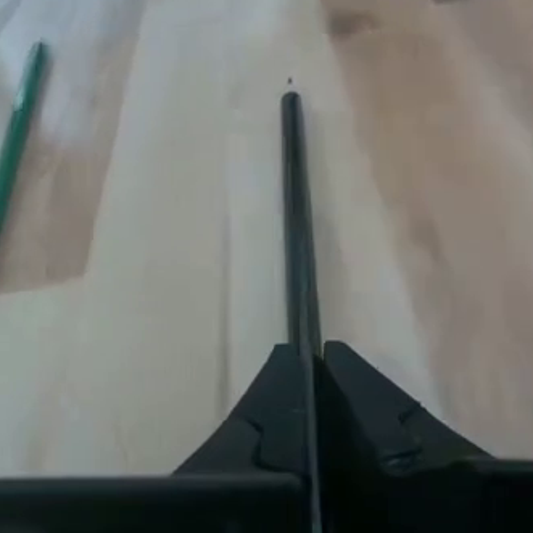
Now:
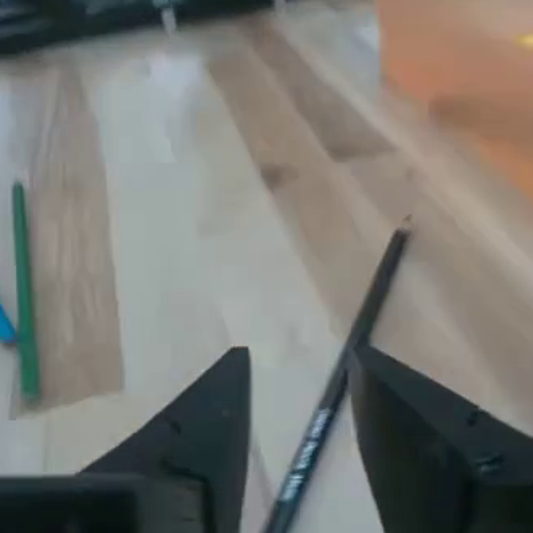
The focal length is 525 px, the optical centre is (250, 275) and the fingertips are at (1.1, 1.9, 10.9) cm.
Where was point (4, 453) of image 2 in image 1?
out of view
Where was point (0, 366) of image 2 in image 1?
out of view
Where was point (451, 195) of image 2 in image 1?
out of view
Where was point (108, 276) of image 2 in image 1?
[106, 147]
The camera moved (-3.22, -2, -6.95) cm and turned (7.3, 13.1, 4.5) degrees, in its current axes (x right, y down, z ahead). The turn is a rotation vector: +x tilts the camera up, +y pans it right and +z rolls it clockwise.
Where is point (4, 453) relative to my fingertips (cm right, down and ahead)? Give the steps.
Match in image 1: out of view, so can't triangulate
Depth by eye ≈ 19.1 cm
Right of the camera ≈ -9.1 cm
Down from the camera ≈ 6.5 cm
From the fingertips = (right, down, depth) − fingertips = (-9.1, 6.5, 19.1) − (1.1, 1.9, 10.9) = (-10.2, 4.6, 8.2) cm
Between the fingers? no
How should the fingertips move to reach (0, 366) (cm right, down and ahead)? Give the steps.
Match in image 1: out of view, so can't triangulate
Depth by eye ≈ 22.1 cm
Right of the camera = (x − centre x) × depth ÷ focal length = (0 − 250) × 22.1 ÷ 525 = -10.5 cm
Down from the camera = (y − centre y) × depth ÷ focal length = (366 − 275) × 22.1 ÷ 525 = 3.8 cm
From the fingertips = (right, down, depth) − fingertips = (-10.5, 3.8, 22.1) − (1.1, 1.9, 10.9) = (-11.6, 1.9, 11.2) cm
Between the fingers? no
